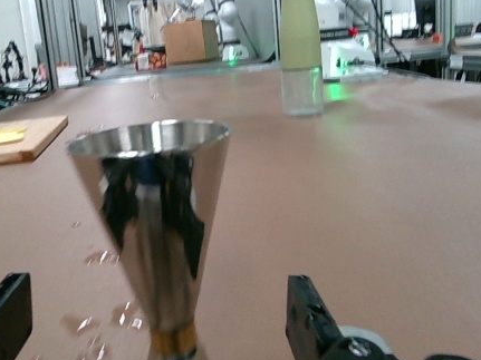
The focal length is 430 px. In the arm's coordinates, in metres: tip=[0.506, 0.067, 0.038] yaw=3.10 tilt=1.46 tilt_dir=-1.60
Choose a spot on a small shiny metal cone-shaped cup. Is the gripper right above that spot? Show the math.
Small shiny metal cone-shaped cup: pixel (151, 176)
Going straight down, the gripper lands at: (167, 330)
Offset right in the picture ≈ 0.005 m, ignoring height (the point only appears left of the landing spot because of the viewpoint)
Offset up in the picture ≈ -0.020 m, ignoring height (the point only appears above the landing spot because of the viewpoint)
Picture right, in the arm's axes = (cos(yaw), sin(yaw)) = (cos(3.10), sin(3.10)) = (-0.999, 0.042)
Picture up, in the arm's axes = (-sin(yaw), cos(yaw)) = (-0.042, -0.999)
Move = offset right * picture right + offset up * picture up = 0.005 * (-0.999, 0.042) + (-0.020) * (-0.042, -0.999) = (-0.004, 0.020) m
New position = tip + move = (0.506, 0.067) + (-0.004, 0.020) = (0.502, 0.087) m
Length of the move = sqrt((-0.004)^2 + 0.020^2) = 0.02040 m
Lined up (within 0.02 m)? 0.02040 >= 0.02, so no
